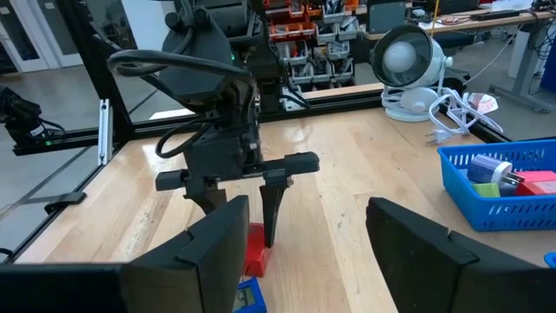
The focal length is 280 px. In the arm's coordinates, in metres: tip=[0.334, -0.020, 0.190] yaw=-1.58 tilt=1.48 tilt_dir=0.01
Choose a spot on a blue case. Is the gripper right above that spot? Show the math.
Blue case: at (506, 213)
Where the gripper would land: below the image
Offset right in the image ≈ 0.212 m
Offset up in the image ≈ 0.149 m
Image right, in the arm's axes = (cos(yaw), sin(yaw)) = (cos(-1.58), sin(-1.58)) = (-0.009, -1.000)
Image up, in the arm's axes = (-sin(yaw), cos(yaw)) = (1.000, -0.009)
Move = offset right × image right + offset up × image up = 0.212 × (-0.009, -1.000) + 0.149 × (1.000, -0.009) = (0.147, -0.213) m
New position = tip + move = (0.334, -0.020) + (0.147, -0.213) = (0.481, -0.233) m
Length of the move = √(0.147² + (-0.213)²) = 0.259 m
Lined up (within 0.02 m)? 0.259 ≥ 0.02, so no
